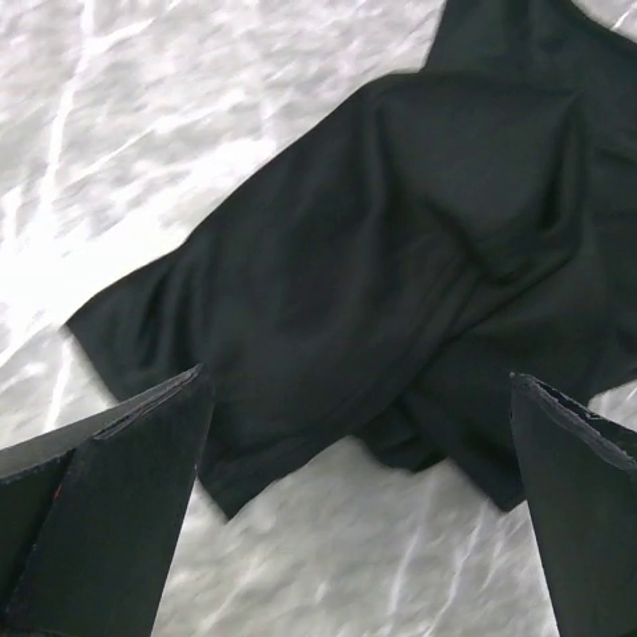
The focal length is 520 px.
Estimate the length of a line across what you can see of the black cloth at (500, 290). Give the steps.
Actual size ≈ 18.0 cm
Edges: (344, 103), (589, 397)
Size in pixels = sqrt((589 - 344)^2 + (397 - 103)^2) = 383 px
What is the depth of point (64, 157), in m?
0.226
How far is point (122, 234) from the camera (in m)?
0.230
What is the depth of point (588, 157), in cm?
26.6
